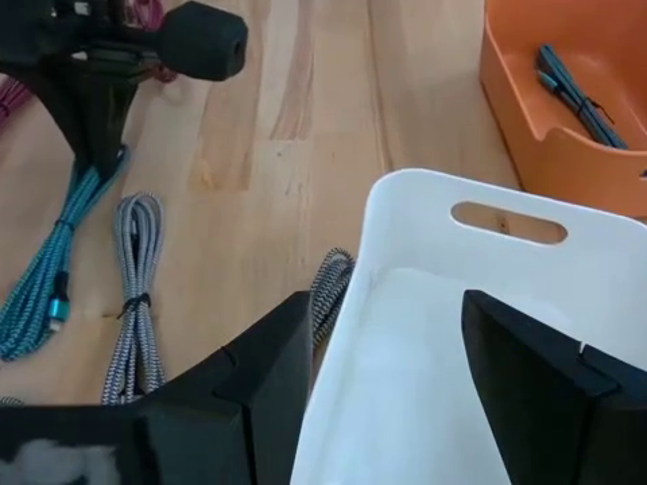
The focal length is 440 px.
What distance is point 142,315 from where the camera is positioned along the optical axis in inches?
9.75

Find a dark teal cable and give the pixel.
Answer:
(580, 93)

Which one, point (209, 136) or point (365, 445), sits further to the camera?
point (209, 136)

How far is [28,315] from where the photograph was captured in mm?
251

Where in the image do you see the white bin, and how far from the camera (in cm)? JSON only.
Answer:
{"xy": [423, 348], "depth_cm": 23.9}

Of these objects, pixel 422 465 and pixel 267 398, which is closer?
pixel 267 398

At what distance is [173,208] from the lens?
0.991 feet

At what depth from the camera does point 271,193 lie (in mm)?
307

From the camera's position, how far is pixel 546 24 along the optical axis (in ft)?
1.18

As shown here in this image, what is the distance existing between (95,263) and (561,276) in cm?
27.2

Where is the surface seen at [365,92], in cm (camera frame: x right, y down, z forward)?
(3.6, -12.5, 36.3)

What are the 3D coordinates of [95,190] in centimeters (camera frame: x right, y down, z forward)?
(-15.2, -3.5, 30.6)

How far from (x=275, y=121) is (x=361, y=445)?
9.46 inches

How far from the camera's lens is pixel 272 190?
1.010ft

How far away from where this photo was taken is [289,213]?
297 mm

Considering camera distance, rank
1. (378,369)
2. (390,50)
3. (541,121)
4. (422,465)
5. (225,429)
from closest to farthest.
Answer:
(225,429)
(422,465)
(378,369)
(541,121)
(390,50)

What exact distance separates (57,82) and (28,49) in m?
0.05

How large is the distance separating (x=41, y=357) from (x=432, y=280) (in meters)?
0.22

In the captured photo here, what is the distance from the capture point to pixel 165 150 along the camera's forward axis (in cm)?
33.2
